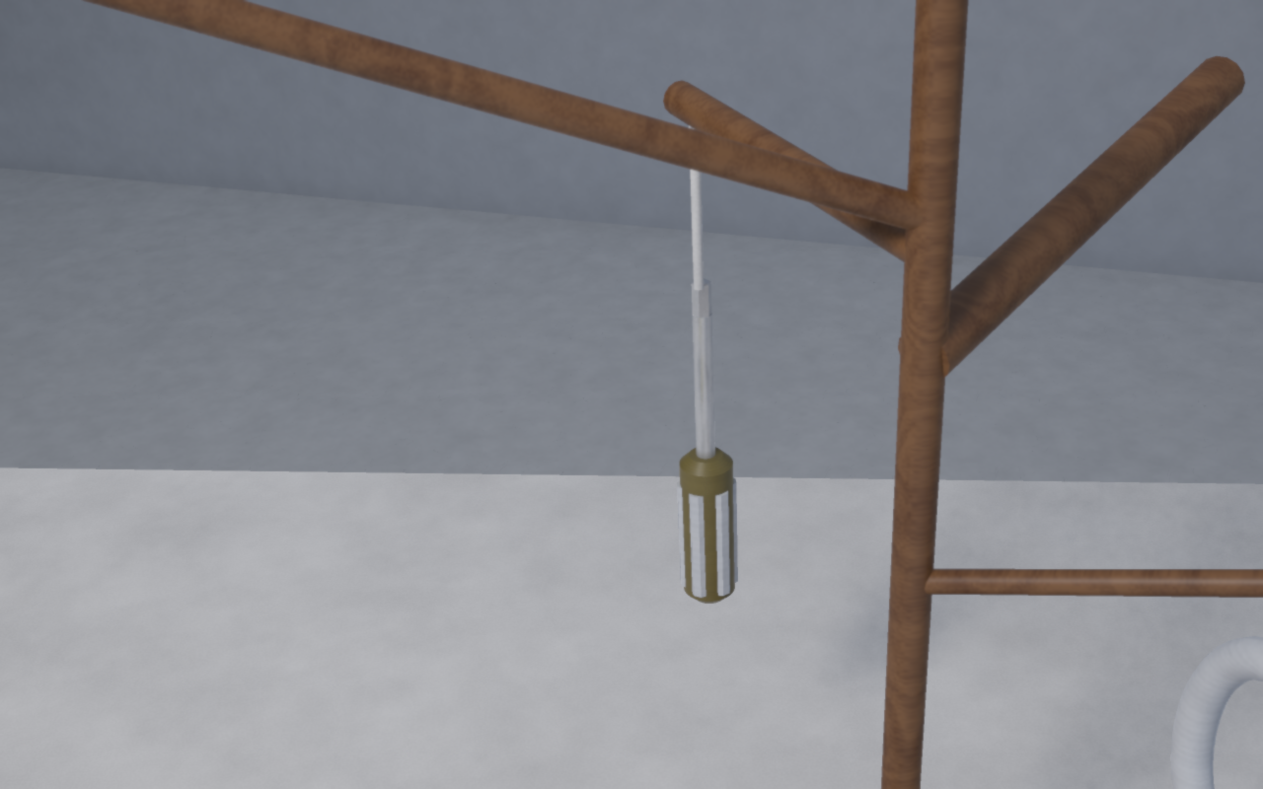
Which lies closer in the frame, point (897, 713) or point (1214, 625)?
point (897, 713)

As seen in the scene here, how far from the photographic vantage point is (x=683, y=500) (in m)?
0.435

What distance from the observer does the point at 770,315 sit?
9.177ft

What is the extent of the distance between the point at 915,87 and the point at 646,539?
0.396m

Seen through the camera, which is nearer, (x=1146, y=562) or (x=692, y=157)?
(x=692, y=157)

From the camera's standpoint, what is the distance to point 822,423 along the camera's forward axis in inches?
94.58

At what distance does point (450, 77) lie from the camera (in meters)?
0.267

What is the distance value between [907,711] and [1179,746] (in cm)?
6.8

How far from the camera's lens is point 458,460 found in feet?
7.716

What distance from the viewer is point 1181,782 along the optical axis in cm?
35.7

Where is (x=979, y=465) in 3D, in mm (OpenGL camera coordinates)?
(550, -112, -2259)

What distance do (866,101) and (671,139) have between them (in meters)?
2.757

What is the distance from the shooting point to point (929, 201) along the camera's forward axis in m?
0.294

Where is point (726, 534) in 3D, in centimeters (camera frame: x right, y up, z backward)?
(2.9, -4.3, -43.6)

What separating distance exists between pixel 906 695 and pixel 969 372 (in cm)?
225.5

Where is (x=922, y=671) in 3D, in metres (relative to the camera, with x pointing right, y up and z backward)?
(0.072, -0.068, -0.352)

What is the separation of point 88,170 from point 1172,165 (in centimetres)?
267.8

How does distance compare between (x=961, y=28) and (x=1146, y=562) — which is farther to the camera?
(x=1146, y=562)

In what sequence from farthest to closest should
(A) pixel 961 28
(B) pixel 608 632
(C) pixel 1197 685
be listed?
(B) pixel 608 632, (C) pixel 1197 685, (A) pixel 961 28

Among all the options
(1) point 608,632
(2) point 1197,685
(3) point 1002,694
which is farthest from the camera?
(1) point 608,632

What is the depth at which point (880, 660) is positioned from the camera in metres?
0.573

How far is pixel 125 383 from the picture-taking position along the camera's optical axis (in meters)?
2.665

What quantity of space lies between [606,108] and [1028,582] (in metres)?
0.146
